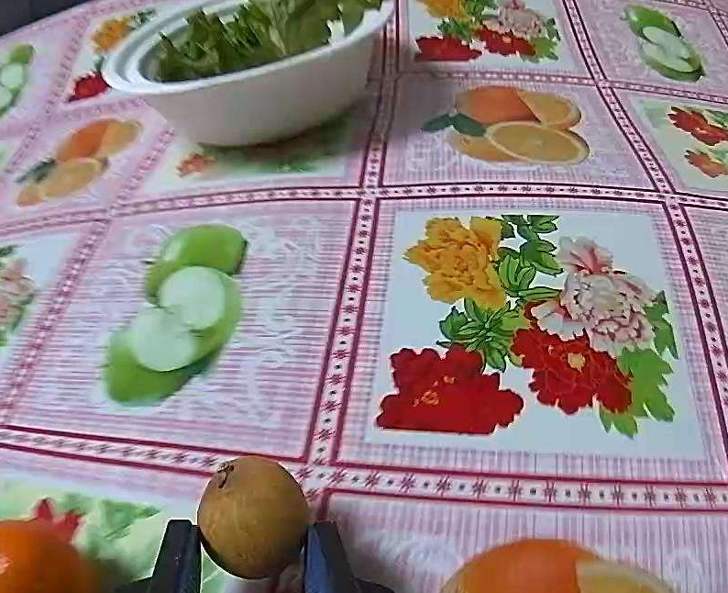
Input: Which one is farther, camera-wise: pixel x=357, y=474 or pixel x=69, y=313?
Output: pixel x=69, y=313
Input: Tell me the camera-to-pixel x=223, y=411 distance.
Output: 16 cm
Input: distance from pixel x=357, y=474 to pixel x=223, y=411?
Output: 5 cm
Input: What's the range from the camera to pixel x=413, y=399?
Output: 16 cm
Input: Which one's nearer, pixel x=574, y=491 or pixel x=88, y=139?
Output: pixel x=574, y=491
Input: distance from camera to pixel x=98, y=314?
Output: 20 cm
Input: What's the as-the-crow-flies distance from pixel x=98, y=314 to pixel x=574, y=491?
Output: 18 cm
